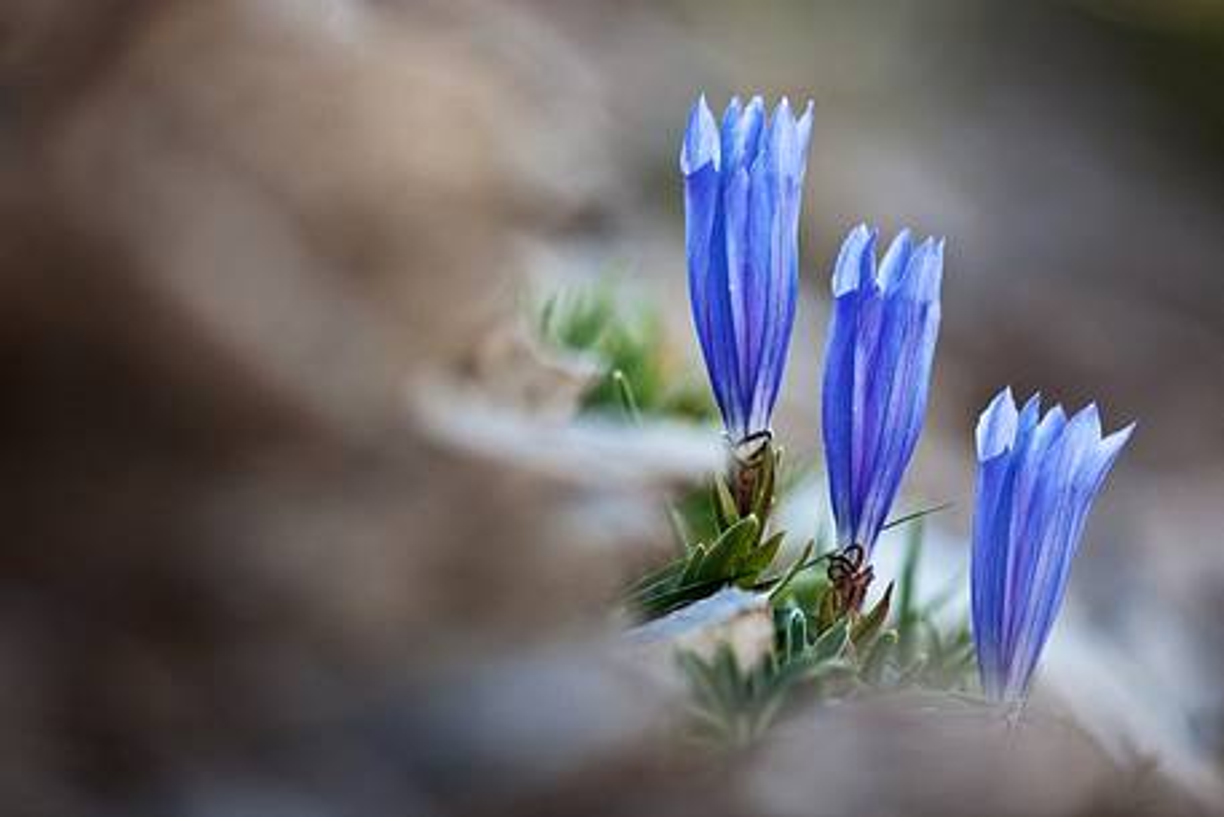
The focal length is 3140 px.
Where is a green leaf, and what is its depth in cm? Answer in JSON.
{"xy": [909, 593], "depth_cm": 31.3}
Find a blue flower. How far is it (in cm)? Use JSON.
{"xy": [743, 250], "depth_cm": 26.8}
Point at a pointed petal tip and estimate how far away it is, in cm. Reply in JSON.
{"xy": [700, 140], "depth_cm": 26.3}
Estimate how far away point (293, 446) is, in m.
0.257
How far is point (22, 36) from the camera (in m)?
0.289
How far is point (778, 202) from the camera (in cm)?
26.4
